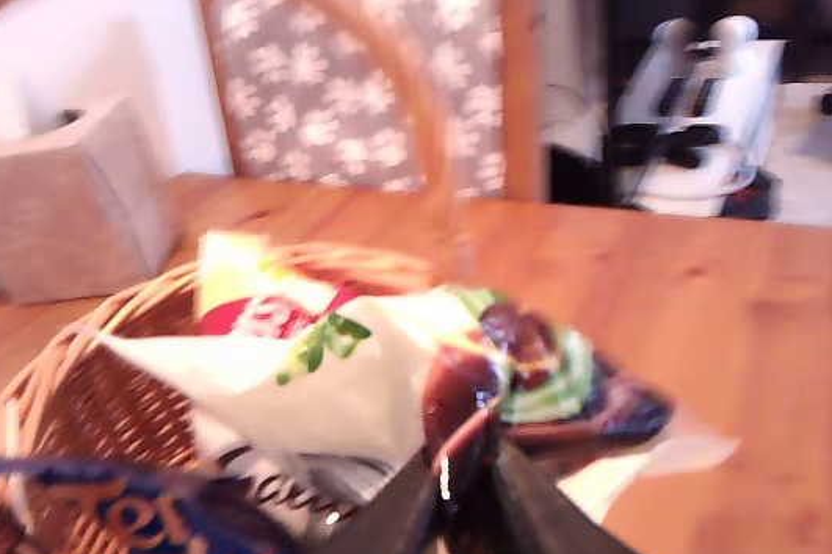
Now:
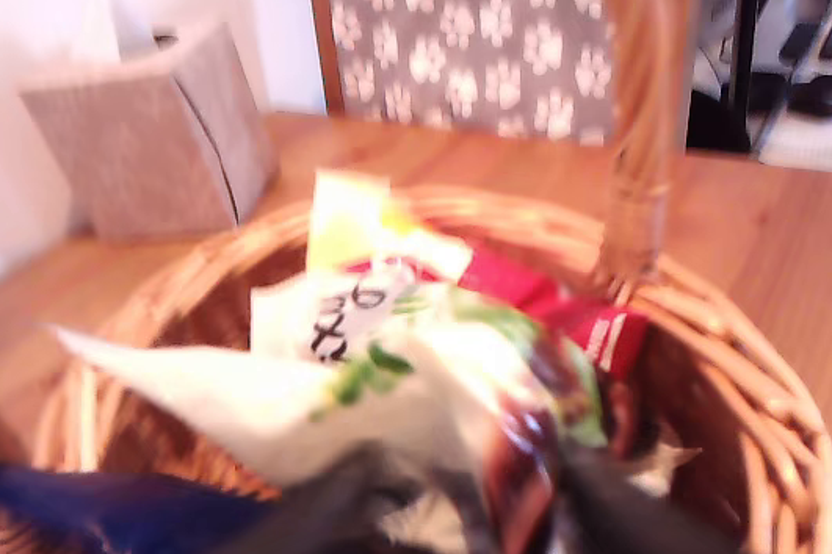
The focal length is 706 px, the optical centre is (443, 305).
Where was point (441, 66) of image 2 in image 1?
[332, 131]
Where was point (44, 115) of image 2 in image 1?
out of view
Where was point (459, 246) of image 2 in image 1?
[326, 287]
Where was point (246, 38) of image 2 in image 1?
[152, 109]
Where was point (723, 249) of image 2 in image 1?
[570, 282]
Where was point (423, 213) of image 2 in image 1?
[297, 263]
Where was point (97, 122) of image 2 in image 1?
[9, 193]
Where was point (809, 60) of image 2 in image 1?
[679, 111]
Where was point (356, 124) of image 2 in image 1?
[259, 184]
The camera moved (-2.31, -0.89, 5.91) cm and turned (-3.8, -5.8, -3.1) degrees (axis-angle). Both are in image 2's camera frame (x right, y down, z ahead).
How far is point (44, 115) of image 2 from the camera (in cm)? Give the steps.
Match in image 1: out of view, so can't triangulate
Estimated depth ≈ 45.7 cm
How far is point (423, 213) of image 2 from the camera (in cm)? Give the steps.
Match in image 1: (297, 263)
Lens distortion: small
With the camera's turn undone = (297, 263) rotated by (3.8, 5.8, 3.1) degrees = (373, 211)
Shift in x = 373 − 423 = -50 px
Pixels from centre = 373 − 443 = -70 px
Depth = (focal length × move right − pixels from centre × move ahead) ÷ shift = (706 × (-2.31) − (-70) × 5.91) ÷ (-50) = (-1630.86 − (-413.7)) ÷ (-50) = -1217.16 ÷ (-50) = 24.3 cm
